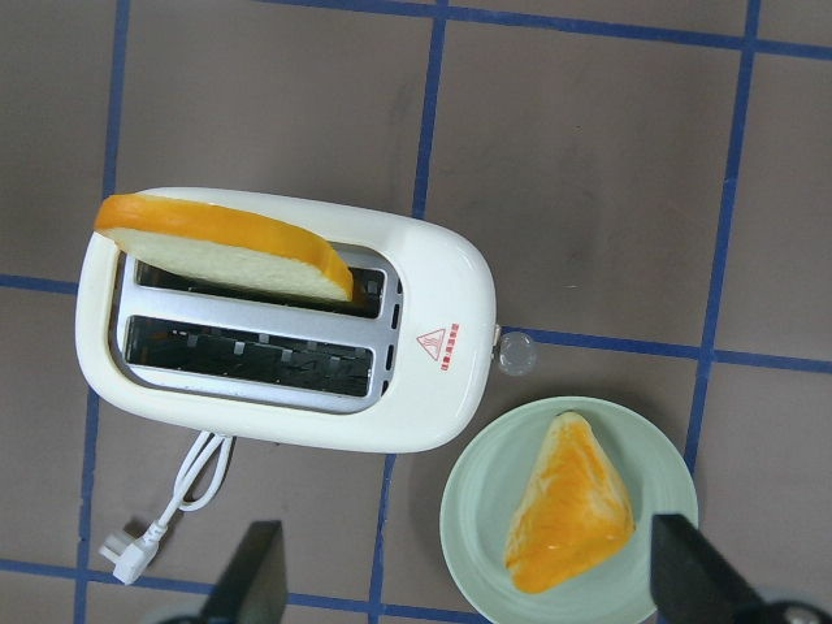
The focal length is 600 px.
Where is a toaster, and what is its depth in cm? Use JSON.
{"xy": [382, 371], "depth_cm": 31.8}
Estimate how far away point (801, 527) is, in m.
0.490
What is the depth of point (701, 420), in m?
0.484
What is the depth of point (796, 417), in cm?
48.3
